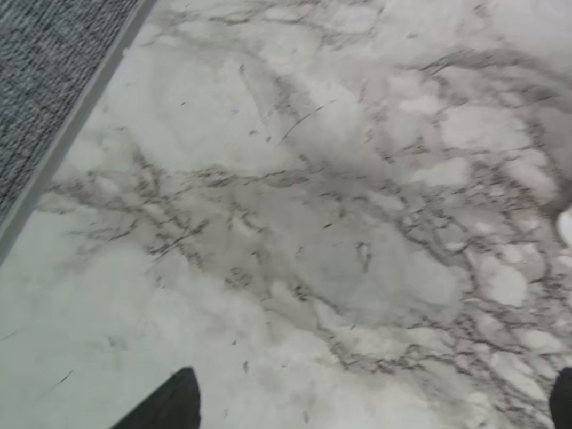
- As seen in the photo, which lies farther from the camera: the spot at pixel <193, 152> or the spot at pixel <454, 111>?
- the spot at pixel <193, 152>
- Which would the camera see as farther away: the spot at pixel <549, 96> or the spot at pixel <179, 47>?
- the spot at pixel <179, 47>
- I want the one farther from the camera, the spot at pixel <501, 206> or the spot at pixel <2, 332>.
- the spot at pixel <2, 332>
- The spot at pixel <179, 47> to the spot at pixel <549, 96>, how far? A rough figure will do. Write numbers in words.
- two hundred seventy-two millimetres
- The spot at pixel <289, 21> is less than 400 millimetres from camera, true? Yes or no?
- yes
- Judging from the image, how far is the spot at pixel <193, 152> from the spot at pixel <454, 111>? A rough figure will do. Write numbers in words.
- one hundred seventy-nine millimetres
